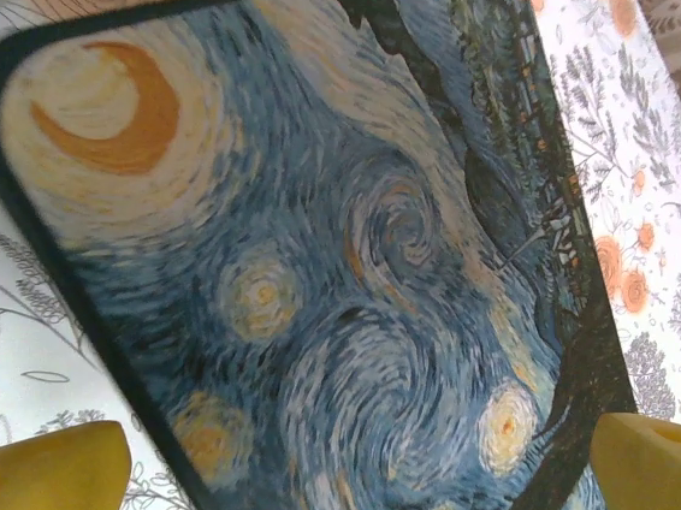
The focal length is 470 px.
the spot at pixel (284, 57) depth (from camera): 3.3 inches
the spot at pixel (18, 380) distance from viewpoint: 5.0 inches
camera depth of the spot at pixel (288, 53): 3.4 inches
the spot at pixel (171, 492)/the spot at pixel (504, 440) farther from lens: the spot at pixel (171, 492)
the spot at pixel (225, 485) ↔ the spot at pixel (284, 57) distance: 3.0 inches
